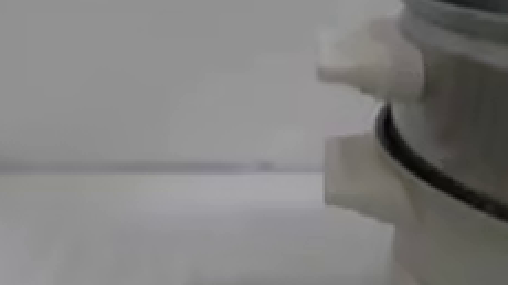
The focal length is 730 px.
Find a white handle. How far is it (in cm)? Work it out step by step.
Position in the image: (372, 60)
Edge pixels: (319, 59), (422, 59)
Span in the image = 422 - 319 = 103 px
Real span ≈ 4.5 cm
Depth = focal length · real span / span in the image = 730 · 4.5 / 103 = 31.9 cm
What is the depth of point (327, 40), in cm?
34.5
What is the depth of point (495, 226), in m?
0.274
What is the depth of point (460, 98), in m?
0.283
